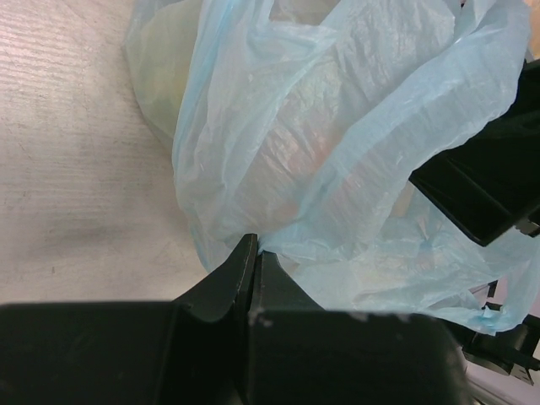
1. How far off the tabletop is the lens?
The camera is at 8 in.
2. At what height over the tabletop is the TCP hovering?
I'd estimate 4 in.
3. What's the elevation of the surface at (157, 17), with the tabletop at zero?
Its height is 0 in.
